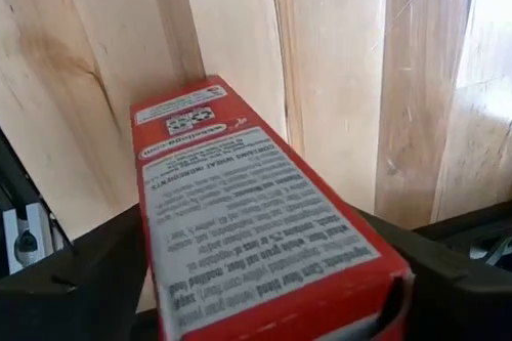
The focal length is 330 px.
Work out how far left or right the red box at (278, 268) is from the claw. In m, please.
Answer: right: 0.002
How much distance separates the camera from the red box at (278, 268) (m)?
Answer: 0.062
